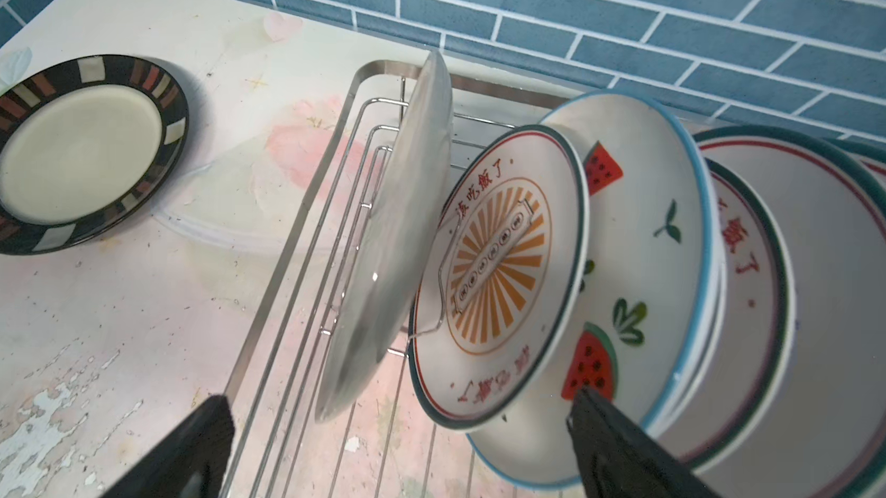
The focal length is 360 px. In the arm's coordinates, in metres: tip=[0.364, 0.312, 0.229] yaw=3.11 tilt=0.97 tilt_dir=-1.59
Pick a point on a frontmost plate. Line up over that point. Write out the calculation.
Frontmost plate: at (473, 361)
Spot straight below the gripper: (395, 413)
Gap right in the image ≈ 0.045 m
Gap up in the image ≈ 0.023 m
Image right, in the arm's axes = (cos(yaw), sin(yaw)) = (cos(3.11), sin(3.11)) = (-1.000, 0.032)
Image up, in the arm's axes = (-sin(yaw), cos(yaw)) = (-0.032, -1.000)
Move = gap right * image right + gap up * image up = 0.045 * (-1.000, 0.032) + 0.023 * (-0.032, -1.000) = (-0.046, -0.022) m
Target = tip + move = (0.364, 0.312) + (-0.046, -0.022) = (0.318, 0.290) m
Length of the move = sqrt((-0.046)^2 + (-0.022)^2) = 0.051 m
Lined up to begin with (within 0.02 m)? 0.051 >= 0.02, so no
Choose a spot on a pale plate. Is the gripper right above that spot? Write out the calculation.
Pale plate: at (815, 456)
Spot straight below the gripper: (395, 413)
Gap right in the image ≈ 0.163 m
Gap up in the image ≈ -0.016 m
Image right, in the arm's axes = (cos(yaw), sin(yaw)) = (cos(3.11), sin(3.11)) = (-1.000, 0.032)
Image up, in the arm's axes = (-sin(yaw), cos(yaw)) = (-0.032, -1.000)
Move = gap right * image right + gap up * image up = 0.163 * (-1.000, 0.032) + (-0.016) * (-0.032, -1.000) = (-0.162, 0.021) m
Target = tip + move = (0.364, 0.312) + (-0.162, 0.021) = (0.202, 0.333) m
Length of the move = sqrt((-0.162)^2 + 0.021^2) = 0.163 m
Lined up (within 0.02 m)? 0.163 >= 0.02, so no
